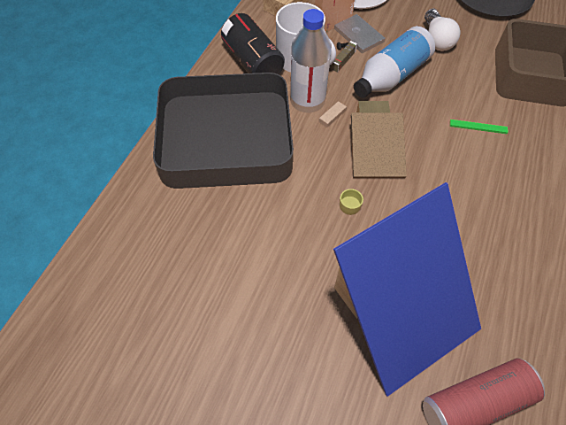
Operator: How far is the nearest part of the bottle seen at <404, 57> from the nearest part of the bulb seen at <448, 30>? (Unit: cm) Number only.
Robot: 2.5
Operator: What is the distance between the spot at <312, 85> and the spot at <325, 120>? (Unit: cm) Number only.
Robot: 6.4
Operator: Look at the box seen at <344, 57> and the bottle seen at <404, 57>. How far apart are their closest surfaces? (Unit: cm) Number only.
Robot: 4.6
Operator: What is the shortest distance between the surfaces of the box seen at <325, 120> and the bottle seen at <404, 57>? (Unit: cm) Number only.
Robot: 2.8
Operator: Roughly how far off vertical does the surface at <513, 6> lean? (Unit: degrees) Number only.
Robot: 90
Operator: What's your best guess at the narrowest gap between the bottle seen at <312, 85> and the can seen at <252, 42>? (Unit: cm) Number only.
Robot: 3.7
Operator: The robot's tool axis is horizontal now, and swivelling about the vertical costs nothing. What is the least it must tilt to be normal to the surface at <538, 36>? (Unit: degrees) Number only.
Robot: 0
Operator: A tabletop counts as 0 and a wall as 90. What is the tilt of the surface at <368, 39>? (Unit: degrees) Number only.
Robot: 0
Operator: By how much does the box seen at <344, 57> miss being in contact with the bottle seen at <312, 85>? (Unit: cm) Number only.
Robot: 5.4
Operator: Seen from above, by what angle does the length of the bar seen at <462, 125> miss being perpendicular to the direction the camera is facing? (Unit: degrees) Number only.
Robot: 10
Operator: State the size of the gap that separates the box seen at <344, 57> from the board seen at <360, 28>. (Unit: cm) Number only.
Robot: 0.6
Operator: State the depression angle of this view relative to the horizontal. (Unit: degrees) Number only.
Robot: 60
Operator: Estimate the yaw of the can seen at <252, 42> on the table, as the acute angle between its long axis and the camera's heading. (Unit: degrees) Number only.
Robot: 32
